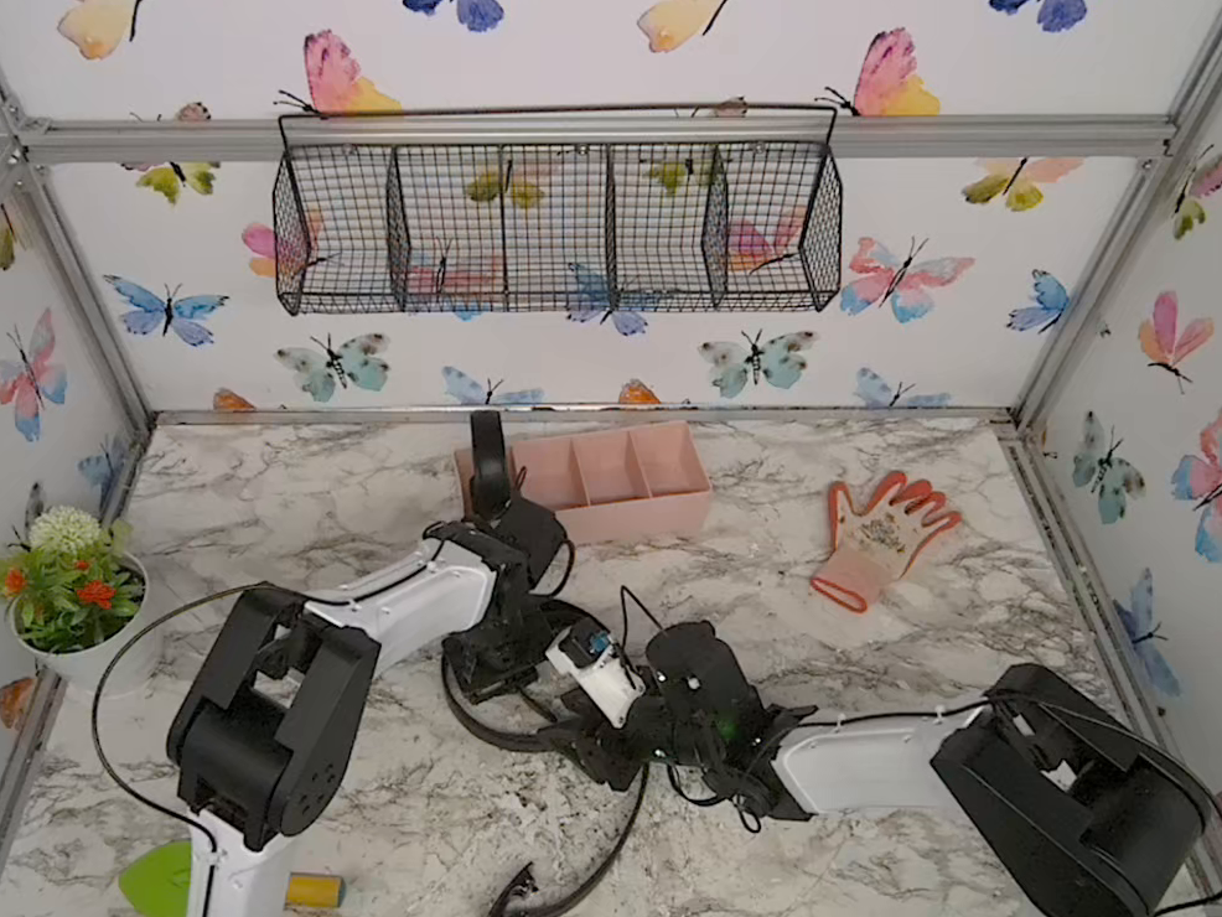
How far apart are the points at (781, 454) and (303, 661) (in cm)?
78.4
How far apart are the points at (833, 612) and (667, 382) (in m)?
0.39
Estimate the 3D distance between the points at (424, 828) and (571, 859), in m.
0.14
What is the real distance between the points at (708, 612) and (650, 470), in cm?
22.0
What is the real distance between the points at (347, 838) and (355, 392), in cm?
60.2
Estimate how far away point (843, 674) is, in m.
0.99
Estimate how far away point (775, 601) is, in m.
1.06
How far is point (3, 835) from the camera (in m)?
0.94
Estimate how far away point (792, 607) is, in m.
1.05
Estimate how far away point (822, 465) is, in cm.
118.5
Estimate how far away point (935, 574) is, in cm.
107.8
